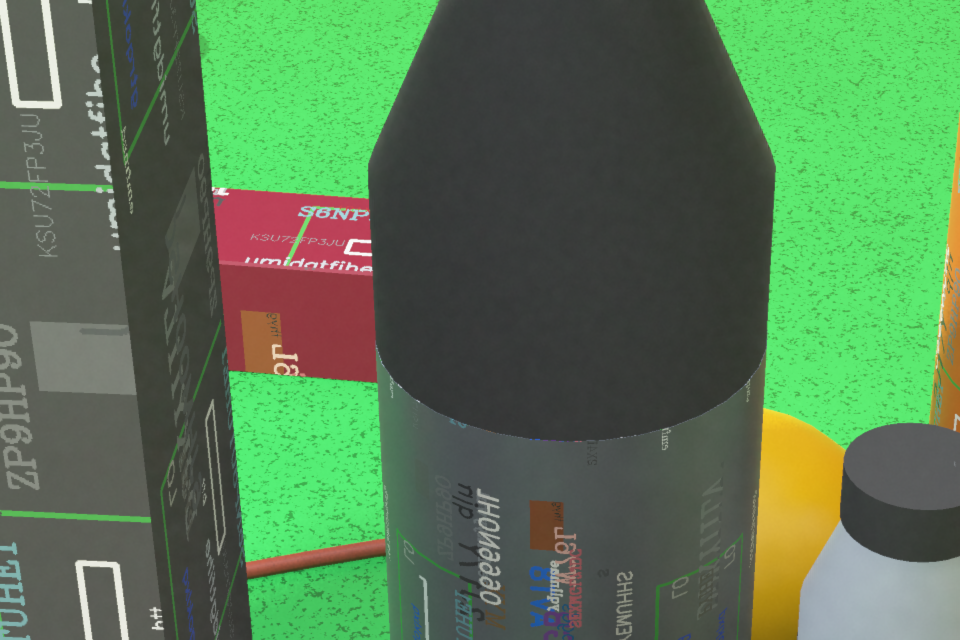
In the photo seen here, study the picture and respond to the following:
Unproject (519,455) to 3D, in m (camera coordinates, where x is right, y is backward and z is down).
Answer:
(0.007, -0.441, 0.025)

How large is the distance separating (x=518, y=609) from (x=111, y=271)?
0.151 m

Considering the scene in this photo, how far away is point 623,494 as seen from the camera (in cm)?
44.5

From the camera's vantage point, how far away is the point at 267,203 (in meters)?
0.738

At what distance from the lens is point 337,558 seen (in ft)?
2.125

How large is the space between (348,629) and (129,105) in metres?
0.312

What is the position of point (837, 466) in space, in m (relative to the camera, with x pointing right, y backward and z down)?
(0.084, -0.570, 0.035)

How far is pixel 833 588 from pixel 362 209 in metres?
0.277

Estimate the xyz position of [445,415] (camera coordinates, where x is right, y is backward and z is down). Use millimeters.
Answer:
(-6, -445, 18)

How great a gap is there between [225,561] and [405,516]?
61 mm

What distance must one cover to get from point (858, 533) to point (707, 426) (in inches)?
2.23

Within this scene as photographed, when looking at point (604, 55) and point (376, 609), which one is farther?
point (376, 609)

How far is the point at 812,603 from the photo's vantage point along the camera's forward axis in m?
0.501

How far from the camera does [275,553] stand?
0.655m

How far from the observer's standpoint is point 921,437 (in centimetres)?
49.5

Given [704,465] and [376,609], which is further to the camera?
[376,609]

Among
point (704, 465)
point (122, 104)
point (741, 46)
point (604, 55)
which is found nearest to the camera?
point (122, 104)

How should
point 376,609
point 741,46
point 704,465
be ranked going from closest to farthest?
point 704,465, point 376,609, point 741,46

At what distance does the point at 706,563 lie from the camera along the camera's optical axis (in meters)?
0.465

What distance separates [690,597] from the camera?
0.466m

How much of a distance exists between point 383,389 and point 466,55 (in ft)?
0.246

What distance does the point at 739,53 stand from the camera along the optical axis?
0.906 metres
